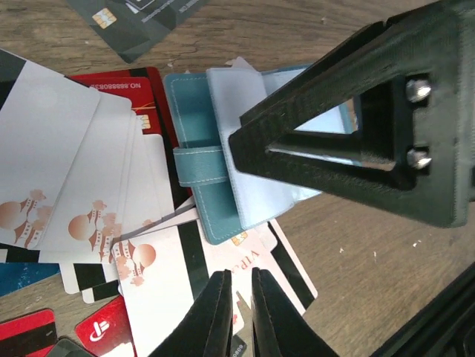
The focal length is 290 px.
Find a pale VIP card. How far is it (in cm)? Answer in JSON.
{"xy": [83, 224], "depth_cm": 14.9}
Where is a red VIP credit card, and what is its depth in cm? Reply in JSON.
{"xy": [105, 332], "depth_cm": 15.3}
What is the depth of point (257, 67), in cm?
22.2
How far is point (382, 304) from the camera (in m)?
0.28
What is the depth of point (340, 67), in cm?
8.8
